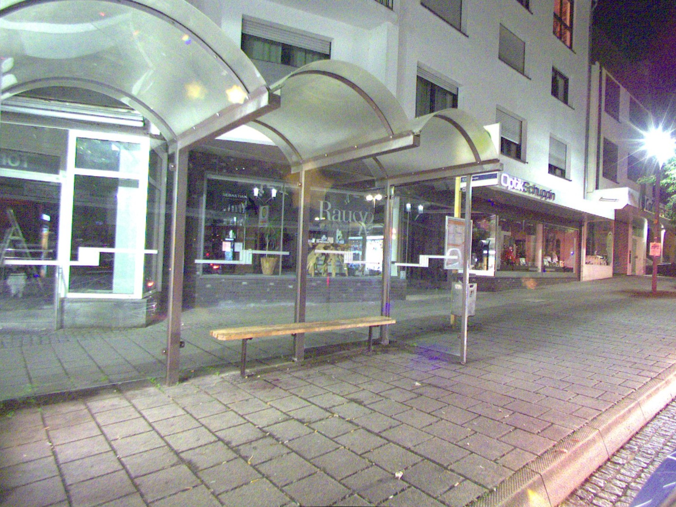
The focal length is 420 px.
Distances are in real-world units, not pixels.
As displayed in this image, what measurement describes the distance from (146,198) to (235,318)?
9.24 feet

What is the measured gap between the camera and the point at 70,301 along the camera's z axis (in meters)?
6.55

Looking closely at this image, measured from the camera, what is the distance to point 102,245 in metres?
3.70

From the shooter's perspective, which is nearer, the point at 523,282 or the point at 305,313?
the point at 305,313

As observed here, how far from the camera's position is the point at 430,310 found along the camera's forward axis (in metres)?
9.14

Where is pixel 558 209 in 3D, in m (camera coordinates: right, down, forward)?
(8.70, -1.66, 16.41)

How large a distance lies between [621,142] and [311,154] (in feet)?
69.9

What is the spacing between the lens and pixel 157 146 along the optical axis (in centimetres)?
794

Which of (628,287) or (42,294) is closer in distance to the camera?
(42,294)

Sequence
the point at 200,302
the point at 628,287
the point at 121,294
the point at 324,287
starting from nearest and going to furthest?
the point at 121,294
the point at 200,302
the point at 324,287
the point at 628,287

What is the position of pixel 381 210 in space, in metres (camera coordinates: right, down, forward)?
(1.40, -1.33, 13.43)

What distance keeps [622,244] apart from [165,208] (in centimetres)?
2448

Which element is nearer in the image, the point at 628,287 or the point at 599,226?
the point at 628,287

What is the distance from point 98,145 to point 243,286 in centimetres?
377

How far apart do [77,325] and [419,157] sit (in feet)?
23.2

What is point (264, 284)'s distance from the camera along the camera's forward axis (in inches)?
367

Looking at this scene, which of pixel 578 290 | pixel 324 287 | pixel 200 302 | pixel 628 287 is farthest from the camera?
pixel 628 287

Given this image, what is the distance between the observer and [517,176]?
11.9 m

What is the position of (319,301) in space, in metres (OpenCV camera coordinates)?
(-0.44, 1.10, 9.92)

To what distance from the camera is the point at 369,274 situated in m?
11.4

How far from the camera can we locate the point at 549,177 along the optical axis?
16.0 m

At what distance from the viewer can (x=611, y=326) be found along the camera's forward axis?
24.1 ft

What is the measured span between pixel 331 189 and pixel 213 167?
293 centimetres
